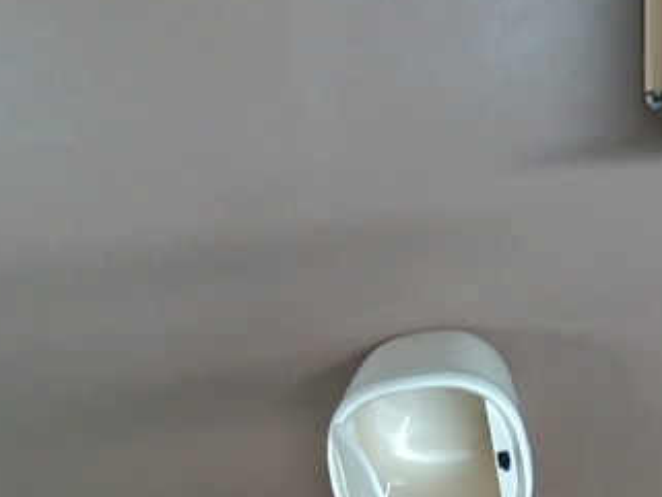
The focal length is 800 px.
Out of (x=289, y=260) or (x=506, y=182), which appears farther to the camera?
(x=289, y=260)

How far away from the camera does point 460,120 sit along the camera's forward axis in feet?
1.949

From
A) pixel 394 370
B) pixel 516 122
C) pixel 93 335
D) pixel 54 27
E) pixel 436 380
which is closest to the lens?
pixel 436 380

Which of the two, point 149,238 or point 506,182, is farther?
point 149,238

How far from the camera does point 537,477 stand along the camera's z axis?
63.6 centimetres

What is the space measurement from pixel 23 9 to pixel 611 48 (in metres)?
0.436

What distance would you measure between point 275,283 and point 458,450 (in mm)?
199

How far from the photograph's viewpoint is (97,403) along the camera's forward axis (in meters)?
0.689

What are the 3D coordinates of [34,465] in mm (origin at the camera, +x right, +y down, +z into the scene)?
(-254, 188, 710)

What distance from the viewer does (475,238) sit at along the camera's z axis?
23.96 inches

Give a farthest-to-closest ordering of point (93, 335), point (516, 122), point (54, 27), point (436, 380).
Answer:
point (93, 335)
point (54, 27)
point (516, 122)
point (436, 380)

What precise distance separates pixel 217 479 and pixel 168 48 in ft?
1.155

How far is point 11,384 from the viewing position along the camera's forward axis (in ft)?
2.294

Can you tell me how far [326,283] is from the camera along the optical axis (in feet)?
2.087

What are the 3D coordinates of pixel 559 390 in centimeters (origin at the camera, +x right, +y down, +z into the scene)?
(18.4, 11.5, 61.9)

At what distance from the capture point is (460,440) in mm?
625

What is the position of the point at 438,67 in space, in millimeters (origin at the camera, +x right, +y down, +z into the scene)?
(80, -133, 590)

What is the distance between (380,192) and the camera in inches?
24.21

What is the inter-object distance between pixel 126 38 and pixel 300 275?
0.218m

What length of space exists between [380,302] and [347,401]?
128mm

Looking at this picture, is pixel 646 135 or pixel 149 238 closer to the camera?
pixel 646 135

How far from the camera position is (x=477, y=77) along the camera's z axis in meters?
0.586

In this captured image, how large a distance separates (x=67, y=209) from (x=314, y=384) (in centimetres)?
23.9
